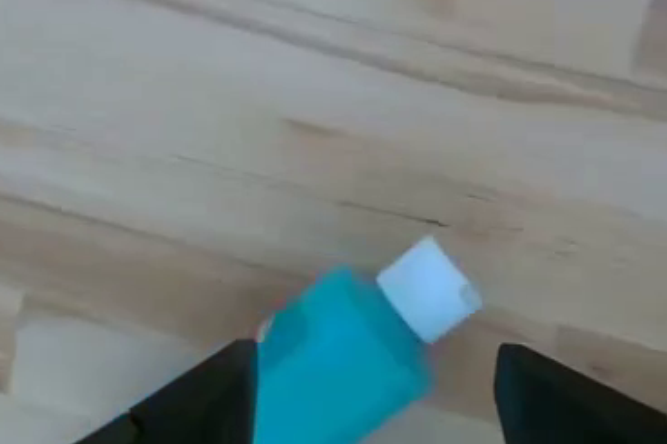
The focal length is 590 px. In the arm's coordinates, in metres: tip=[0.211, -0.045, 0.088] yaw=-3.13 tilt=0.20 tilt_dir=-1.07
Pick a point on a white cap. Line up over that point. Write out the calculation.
White cap: pixel (428, 290)
Where the gripper would land: (381, 263)
Offset right in the image ≈ 0.017 m
Offset up in the image ≈ -0.009 m
Image right, in the arm's axes = (cos(yaw), sin(yaw)) = (cos(-3.13), sin(-3.13)) = (-1.000, -0.012)
Image up, in the arm's axes = (-sin(yaw), cos(yaw)) = (0.012, -1.000)
Move = offset right × image right + offset up × image up = 0.017 × (-1.000, -0.012) + (-0.009) × (0.012, -1.000) = (-0.017, 0.009) m
New position = tip + move = (0.211, -0.045) + (-0.017, 0.009) = (0.194, -0.036) m
Length of the move = √((-0.017)² + 0.009²) = 0.019 m
Lined up before moving (within 0.02 m)? 0.019 < 0.02, so yes
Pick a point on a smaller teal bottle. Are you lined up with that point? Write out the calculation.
Smaller teal bottle: pixel (345, 372)
Where the gripper would land: (381, 263)
Offset right in the image ≈ -0.010 m
Offset up in the image ≈ -0.029 m
Image right, in the arm's axes = (cos(yaw), sin(yaw)) = (cos(-3.13), sin(-3.13)) = (-1.000, -0.012)
Image up, in the arm's axes = (-sin(yaw), cos(yaw)) = (0.012, -1.000)
Move = offset right × image right + offset up × image up = -0.010 × (-1.000, -0.012) + (-0.029) × (0.012, -1.000) = (0.010, 0.029) m
New position = tip + move = (0.211, -0.045) + (0.010, 0.029) = (0.221, -0.016) m
Length of the move = √(0.010² + 0.029²) = 0.031 m
Lined up (within 0.02 m)? 0.031 ≥ 0.02, so no
